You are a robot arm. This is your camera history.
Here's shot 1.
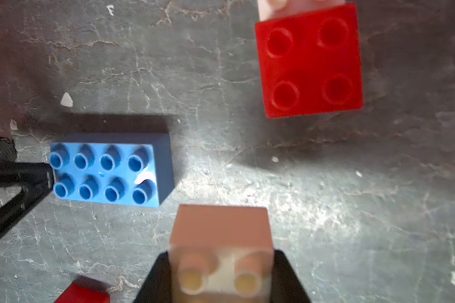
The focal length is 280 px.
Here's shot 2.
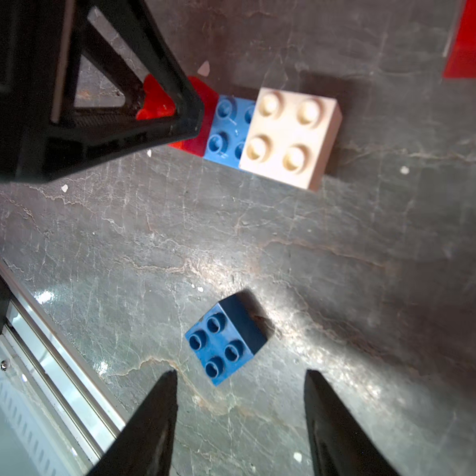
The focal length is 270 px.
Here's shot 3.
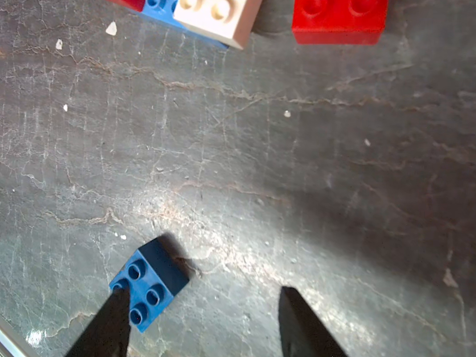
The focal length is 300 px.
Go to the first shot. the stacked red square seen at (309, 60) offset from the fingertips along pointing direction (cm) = 2.7
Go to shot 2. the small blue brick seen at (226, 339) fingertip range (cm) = 4.9
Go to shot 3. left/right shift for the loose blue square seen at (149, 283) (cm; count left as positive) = 2.9
